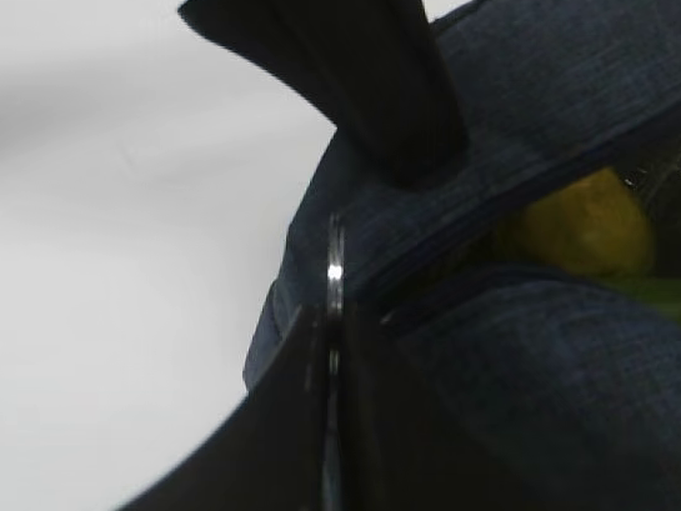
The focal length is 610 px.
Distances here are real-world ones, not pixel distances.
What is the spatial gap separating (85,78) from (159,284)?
0.235 metres

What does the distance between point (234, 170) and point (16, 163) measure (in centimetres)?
13.6

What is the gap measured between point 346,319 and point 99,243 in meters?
0.278

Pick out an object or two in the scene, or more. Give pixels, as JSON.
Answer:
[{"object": "lunch bag", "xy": [587, 54]}, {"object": "pear", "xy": [581, 228]}]

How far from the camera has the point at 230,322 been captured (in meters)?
0.319

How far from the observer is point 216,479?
0.066 metres

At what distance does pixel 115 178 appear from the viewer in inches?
15.49

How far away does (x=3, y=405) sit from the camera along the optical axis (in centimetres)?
27.3

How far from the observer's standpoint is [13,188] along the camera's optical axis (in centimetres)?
37.4

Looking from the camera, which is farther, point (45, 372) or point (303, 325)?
point (45, 372)

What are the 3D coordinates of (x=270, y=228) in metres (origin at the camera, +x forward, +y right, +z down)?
(0.374, -0.043, -0.017)

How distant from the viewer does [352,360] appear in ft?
0.312

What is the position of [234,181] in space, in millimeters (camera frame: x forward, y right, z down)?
(404, -70, -49)

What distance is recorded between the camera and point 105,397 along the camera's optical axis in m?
0.282

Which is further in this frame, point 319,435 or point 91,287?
point 91,287

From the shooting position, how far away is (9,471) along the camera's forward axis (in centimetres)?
25.4

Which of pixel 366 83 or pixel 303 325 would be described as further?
pixel 366 83
